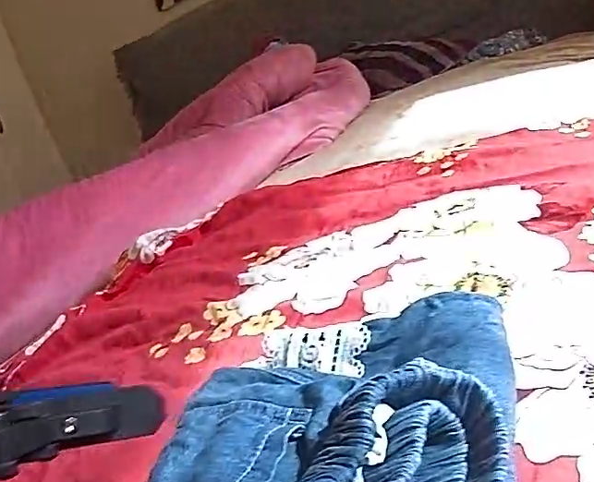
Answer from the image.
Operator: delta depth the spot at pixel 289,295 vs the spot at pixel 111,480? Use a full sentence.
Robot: The spot at pixel 289,295 is farther from the camera than the spot at pixel 111,480 by 0.15 metres.
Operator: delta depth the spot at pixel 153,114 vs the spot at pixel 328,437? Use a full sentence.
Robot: The spot at pixel 153,114 is farther from the camera than the spot at pixel 328,437 by 2.41 metres.
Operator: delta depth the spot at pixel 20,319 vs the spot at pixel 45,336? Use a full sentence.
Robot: The spot at pixel 20,319 is farther from the camera than the spot at pixel 45,336 by 0.13 metres.
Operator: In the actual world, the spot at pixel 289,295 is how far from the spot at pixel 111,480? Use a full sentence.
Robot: The straight-line distance between the spot at pixel 289,295 and the spot at pixel 111,480 is 0.22 metres.
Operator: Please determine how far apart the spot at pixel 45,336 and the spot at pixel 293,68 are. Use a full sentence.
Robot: The spot at pixel 45,336 and the spot at pixel 293,68 sit about 1.26 metres from each other.
